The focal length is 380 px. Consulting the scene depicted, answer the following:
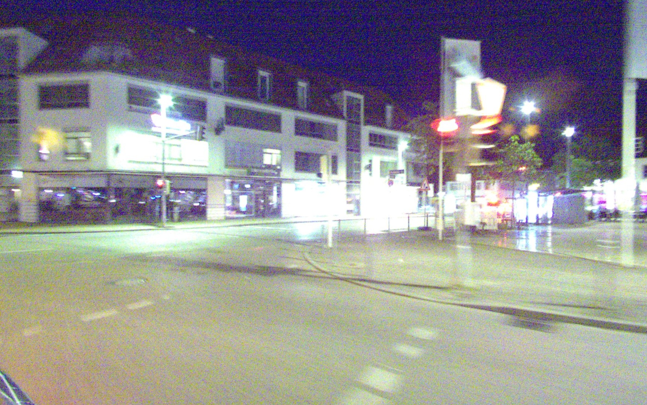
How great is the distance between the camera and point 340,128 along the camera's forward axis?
135ft

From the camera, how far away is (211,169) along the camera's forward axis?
30392mm

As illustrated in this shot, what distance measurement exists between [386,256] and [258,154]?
81.0 ft

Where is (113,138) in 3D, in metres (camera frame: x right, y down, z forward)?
(-14.45, -4.28, 25.23)

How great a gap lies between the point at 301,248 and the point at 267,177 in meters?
19.5

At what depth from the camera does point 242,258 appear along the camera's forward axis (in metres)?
11.1

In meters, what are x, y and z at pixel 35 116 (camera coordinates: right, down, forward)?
(-20.24, -5.88, 25.51)

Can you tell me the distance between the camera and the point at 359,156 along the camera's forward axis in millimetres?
43696

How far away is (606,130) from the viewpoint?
50949 mm

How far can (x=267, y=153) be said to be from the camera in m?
39.5

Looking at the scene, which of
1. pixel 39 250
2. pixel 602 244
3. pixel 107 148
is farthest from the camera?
pixel 107 148

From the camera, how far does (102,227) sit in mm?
24291

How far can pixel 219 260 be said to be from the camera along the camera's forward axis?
1093 centimetres

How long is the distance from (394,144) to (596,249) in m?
36.9

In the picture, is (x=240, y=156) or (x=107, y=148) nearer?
(x=107, y=148)

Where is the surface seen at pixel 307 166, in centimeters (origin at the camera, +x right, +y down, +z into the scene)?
(-164, -358, 3800)

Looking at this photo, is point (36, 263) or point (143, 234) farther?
point (143, 234)

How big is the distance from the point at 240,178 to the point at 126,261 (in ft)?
67.3

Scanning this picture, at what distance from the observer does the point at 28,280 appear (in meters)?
7.62

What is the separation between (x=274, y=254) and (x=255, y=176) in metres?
20.2

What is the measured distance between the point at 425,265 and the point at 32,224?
2805 cm

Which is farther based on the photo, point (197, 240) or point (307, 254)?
point (197, 240)

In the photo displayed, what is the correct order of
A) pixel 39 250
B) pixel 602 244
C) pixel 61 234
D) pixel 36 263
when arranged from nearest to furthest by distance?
pixel 36 263, pixel 39 250, pixel 602 244, pixel 61 234
